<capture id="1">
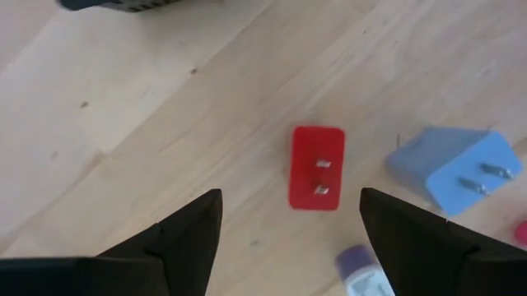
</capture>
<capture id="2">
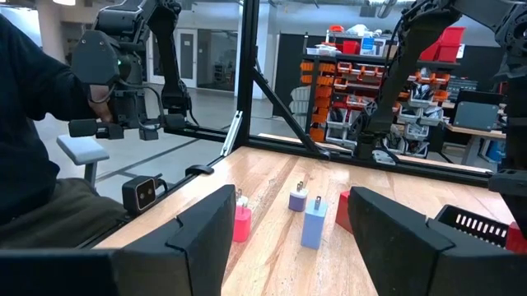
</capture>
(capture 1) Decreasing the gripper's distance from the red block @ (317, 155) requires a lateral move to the right.
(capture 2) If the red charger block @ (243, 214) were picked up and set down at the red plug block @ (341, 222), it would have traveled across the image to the right.
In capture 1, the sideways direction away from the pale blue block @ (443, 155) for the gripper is left.
